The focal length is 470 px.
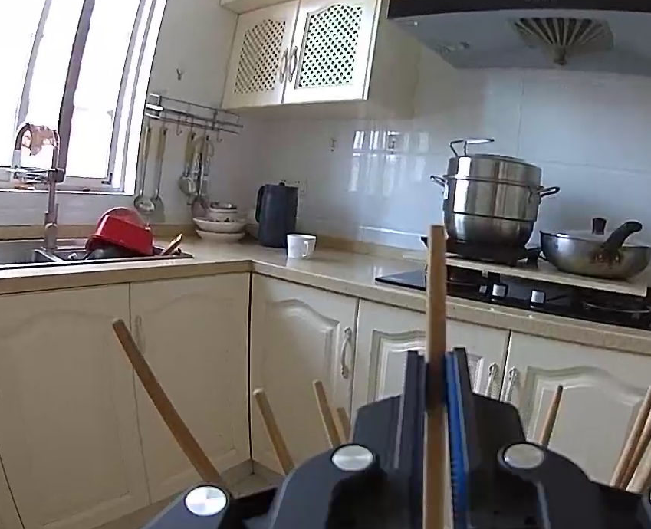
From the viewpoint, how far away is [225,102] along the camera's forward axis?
1.777 meters

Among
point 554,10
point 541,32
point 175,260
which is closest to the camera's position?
point 554,10

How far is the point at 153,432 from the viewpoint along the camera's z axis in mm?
1163

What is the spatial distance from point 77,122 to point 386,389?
135.9 centimetres

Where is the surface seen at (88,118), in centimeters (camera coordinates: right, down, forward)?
(-88.4, -50.1, 150.5)

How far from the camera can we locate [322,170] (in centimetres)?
178.1

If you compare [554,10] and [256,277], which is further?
[256,277]

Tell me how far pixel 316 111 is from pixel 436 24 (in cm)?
61.1

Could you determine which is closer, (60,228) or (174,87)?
(60,228)

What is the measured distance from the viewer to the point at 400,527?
0.065 m

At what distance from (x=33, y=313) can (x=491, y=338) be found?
0.974 m

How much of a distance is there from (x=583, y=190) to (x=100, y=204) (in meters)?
1.584

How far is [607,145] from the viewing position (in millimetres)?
1170

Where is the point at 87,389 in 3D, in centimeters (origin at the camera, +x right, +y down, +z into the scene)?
(-57.9, 29.3, 99.9)

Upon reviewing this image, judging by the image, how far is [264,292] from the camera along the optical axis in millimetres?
1316

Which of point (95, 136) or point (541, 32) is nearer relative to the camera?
point (541, 32)

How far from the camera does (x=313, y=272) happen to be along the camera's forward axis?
3.957ft

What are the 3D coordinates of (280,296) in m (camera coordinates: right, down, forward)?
(-0.124, 0.086, 1.283)

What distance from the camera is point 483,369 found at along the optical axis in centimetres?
92.5

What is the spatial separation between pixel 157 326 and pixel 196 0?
124.1 cm

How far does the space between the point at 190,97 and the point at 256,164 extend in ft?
1.415

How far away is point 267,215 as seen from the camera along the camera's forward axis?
168.3 centimetres

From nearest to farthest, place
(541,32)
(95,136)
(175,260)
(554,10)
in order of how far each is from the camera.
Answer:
(554,10) < (541,32) < (175,260) < (95,136)
